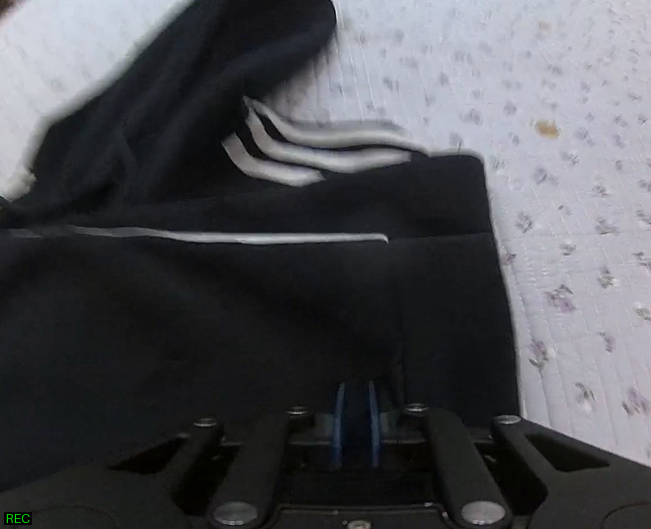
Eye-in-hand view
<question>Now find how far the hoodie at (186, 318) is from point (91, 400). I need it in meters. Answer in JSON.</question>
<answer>{"value_m": 0.06}</answer>
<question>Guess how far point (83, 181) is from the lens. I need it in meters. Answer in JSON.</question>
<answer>{"value_m": 0.26}</answer>
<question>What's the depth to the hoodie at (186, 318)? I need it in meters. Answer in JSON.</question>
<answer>{"value_m": 0.17}</answer>
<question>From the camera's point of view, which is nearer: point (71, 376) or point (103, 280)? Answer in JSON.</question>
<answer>{"value": "point (71, 376)"}</answer>
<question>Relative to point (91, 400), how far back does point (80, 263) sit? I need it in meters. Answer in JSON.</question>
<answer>{"value_m": 0.05}</answer>
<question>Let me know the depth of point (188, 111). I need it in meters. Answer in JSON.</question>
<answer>{"value_m": 0.26}</answer>
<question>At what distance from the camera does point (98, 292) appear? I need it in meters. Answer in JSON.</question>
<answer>{"value_m": 0.19}</answer>
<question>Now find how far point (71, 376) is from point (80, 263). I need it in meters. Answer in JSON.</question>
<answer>{"value_m": 0.08}</answer>
